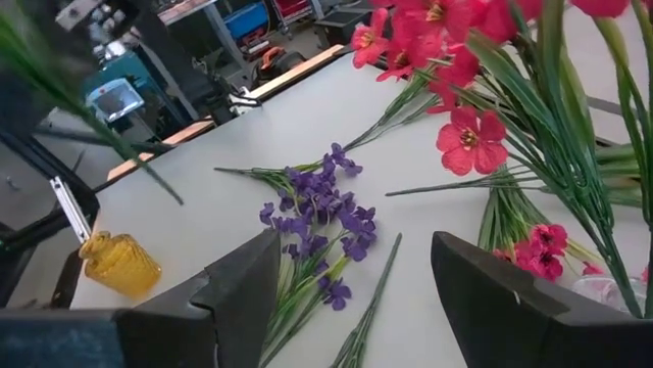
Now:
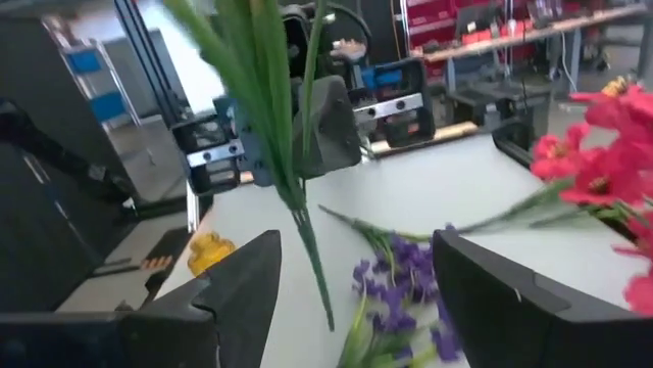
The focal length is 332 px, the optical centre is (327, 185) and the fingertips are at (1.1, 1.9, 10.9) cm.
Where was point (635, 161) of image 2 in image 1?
[413, 29]
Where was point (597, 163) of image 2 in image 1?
[393, 40]
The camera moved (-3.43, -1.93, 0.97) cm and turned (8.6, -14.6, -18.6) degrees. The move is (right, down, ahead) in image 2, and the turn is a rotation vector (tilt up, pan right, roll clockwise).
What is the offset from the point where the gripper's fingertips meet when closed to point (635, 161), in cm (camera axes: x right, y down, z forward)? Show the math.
Same point in image 1: (413, 29)
Lens distortion: small
Corrected for the turn = (413, 29) rotated by (-8.6, 14.6, 18.6) degrees = (546, 122)
Parallax in x = 546 - 635 = -89 px
Pixels from centre = 546 - 327 = 219 px
Depth = (focal length * move right - pixels from centre * move ahead) / parallax = (332 * (-3.43) - 219 * 0.97) / (-89) = (-1138.76 - 212.43) / (-89) = -1351.19 / (-89) = 15.2 cm
Right of the camera: about 14.3 cm
Down from the camera: about -1.2 cm
From the fingertips = (right, down, depth) - fingertips = (14.3, -1.2, 15.2) - (1.1, 1.9, 10.9) = (13.2, -3.1, 4.3) cm
Is that point where the fingertips would close? no
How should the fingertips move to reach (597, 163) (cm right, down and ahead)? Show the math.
Same point in image 1: (393, 40)
Lens distortion: small
Corrected for the turn = (393, 40) rotated by (-8.6, 14.6, 18.6) degrees = (520, 127)
Parallax in x = 520 - 597 = -77 px
Pixels from centre = 520 - 327 = 193 px
Depth = (focal length * move right - pixels from centre * move ahead) / parallax = (332 * (-3.43) - 193 * 0.97) / (-77) = (-1138.76 - 187.21) / (-77) = -1325.97 / (-77) = 17.2 cm
Right of the camera: about 14.2 cm
Down from the camera: about -1.2 cm
From the fingertips = (right, down, depth) - fingertips = (14.2, -1.2, 17.2) - (1.1, 1.9, 10.9) = (13.1, -3.1, 6.3) cm
Is that point where the fingertips would close? no
